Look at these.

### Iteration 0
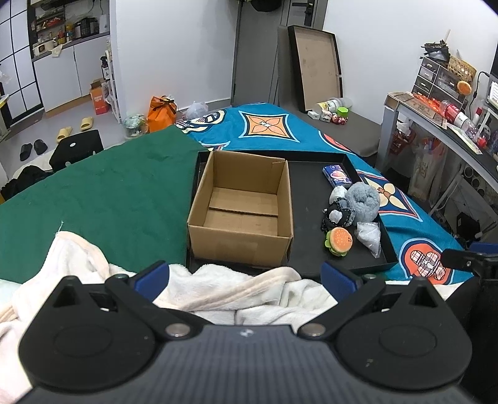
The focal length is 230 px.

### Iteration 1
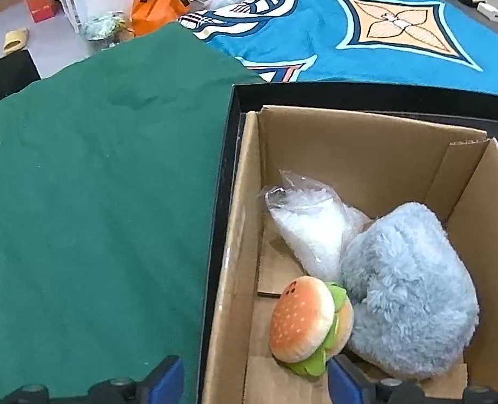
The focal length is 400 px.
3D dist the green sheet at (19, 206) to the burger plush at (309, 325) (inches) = 11.0
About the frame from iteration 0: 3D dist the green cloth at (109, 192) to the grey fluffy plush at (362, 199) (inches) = 21.5
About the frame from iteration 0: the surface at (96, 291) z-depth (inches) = 2.9

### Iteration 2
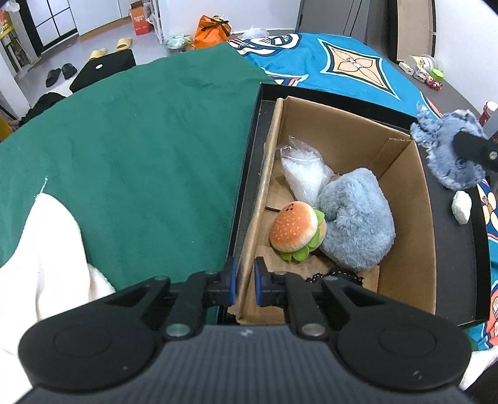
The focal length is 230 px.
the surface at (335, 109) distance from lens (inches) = 7.4
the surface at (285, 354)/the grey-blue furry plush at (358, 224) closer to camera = surface at (285, 354)
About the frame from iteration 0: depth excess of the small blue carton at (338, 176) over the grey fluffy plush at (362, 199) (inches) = 3.8
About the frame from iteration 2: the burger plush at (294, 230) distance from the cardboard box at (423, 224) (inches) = 4.4
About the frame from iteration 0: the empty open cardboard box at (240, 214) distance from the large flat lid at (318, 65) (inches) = 33.7
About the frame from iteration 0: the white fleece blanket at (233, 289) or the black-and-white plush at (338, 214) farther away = black-and-white plush
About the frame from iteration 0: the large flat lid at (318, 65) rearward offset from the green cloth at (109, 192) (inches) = 16.0
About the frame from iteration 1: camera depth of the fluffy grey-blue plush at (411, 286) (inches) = 6.3
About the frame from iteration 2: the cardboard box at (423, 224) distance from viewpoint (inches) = 5.9
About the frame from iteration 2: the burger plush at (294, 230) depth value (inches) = 7.1
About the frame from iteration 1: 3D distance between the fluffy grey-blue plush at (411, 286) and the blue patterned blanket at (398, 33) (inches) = 15.9
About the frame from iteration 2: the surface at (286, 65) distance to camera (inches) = 14.7
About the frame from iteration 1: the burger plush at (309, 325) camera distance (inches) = 7.1
